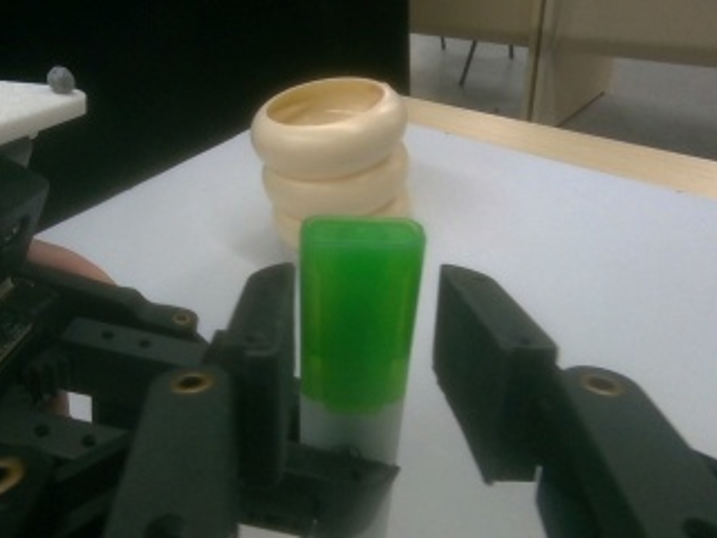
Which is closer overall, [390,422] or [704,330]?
[390,422]

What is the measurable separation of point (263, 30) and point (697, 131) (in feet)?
6.358

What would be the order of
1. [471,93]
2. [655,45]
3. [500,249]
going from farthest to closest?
[471,93], [655,45], [500,249]

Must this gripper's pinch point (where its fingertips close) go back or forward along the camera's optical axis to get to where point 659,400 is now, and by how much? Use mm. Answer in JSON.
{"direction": "forward", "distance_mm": 130}

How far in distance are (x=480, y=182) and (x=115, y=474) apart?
1.246 feet

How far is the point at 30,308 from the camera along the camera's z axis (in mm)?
120

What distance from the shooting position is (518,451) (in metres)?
0.080

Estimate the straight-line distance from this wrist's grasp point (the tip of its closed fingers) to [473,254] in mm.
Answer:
239

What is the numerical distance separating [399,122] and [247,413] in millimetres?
260

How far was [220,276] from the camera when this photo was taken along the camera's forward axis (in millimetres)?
345

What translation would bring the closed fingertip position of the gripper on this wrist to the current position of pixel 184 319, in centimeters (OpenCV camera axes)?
(-5.3, 0.7, 3.1)

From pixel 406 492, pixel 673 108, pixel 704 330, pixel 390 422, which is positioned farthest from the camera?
pixel 673 108

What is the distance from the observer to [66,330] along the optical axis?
12.5 centimetres

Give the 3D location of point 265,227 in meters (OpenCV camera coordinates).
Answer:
(-0.076, -0.033, 0.388)

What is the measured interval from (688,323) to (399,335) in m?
0.251

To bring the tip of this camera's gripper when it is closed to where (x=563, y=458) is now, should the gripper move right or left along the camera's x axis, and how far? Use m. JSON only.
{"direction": "right", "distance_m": 0.027}

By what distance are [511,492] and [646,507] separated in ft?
0.599

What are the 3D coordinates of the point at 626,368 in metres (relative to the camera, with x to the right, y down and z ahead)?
(0.136, 0.051, 0.258)

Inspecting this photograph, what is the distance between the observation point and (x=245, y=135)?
52.7cm

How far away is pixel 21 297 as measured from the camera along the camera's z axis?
4.82 inches

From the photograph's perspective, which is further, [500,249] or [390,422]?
[500,249]

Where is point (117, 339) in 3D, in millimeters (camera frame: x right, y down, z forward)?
(-66, 19, 128)

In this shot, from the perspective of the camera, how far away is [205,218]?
0.407 m

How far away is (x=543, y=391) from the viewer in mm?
74

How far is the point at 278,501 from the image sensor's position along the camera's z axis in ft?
0.293

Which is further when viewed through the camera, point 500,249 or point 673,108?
point 673,108

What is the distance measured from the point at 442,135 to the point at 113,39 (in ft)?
1.099
